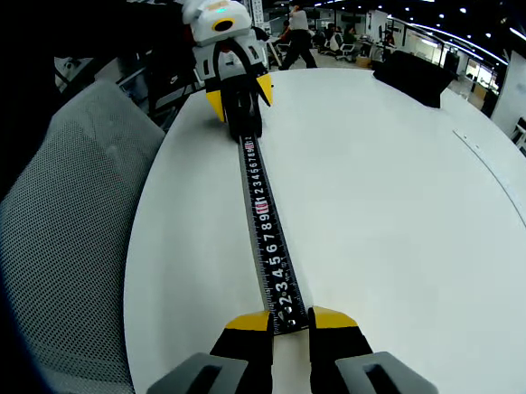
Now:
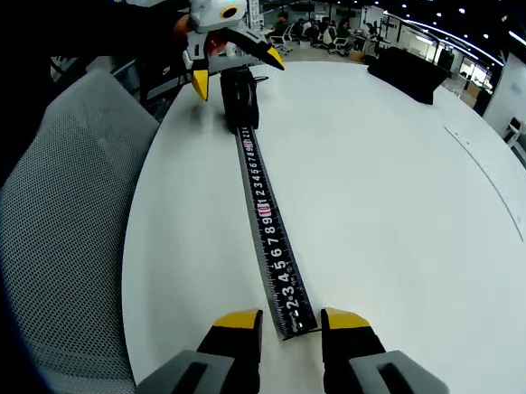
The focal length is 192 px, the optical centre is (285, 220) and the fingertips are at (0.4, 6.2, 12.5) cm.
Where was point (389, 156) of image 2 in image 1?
[396, 164]
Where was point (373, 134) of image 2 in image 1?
[380, 141]
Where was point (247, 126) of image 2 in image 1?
[250, 135]
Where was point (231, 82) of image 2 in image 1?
[233, 91]
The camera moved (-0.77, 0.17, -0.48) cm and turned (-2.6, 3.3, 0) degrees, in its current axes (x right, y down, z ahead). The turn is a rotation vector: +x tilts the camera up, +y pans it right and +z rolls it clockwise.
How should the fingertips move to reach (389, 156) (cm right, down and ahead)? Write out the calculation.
Match in image 1: (396, 164)
Lens distortion: too large to triangulate
Depth by eye ≈ 21.5 cm
Right of the camera ≈ 13.6 cm
Down from the camera ≈ -8.3 cm
Offset = (right, down, depth) − fingertips = (13.6, -8.3, 21.5) − (0.4, 6.2, 12.5) = (13.2, -14.5, 9.0) cm
Between the fingers? no
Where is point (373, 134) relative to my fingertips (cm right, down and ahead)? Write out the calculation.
Match in image 1: (380, 141)
Lens distortion: too large to triangulate
Depth by eye ≈ 24.0 cm
Right of the camera ≈ 12.9 cm
Down from the camera ≈ -12.6 cm
Offset = (right, down, depth) − fingertips = (12.9, -12.6, 24.0) − (0.4, 6.2, 12.5) = (12.5, -18.8, 11.5) cm
Between the fingers? no
